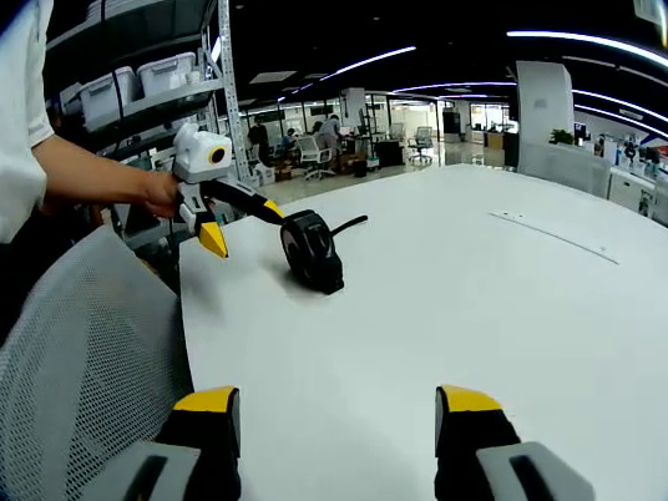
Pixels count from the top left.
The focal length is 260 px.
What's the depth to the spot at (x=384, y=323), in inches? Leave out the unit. 9.9
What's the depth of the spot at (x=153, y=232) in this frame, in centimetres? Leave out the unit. 91.5
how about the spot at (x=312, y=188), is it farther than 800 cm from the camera no
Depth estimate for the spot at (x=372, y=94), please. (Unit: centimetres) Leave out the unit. 518.9
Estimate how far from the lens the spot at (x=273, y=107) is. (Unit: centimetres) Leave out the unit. 526.9
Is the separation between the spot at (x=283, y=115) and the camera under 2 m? no
